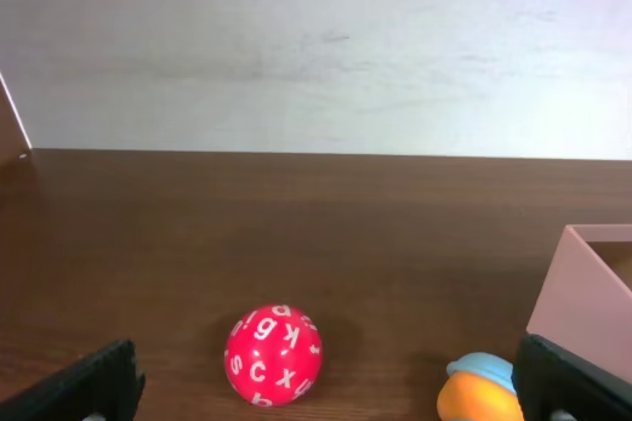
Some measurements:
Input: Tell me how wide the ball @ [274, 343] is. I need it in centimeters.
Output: 6.1
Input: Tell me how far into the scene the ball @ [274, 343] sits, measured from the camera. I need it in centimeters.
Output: 23.9
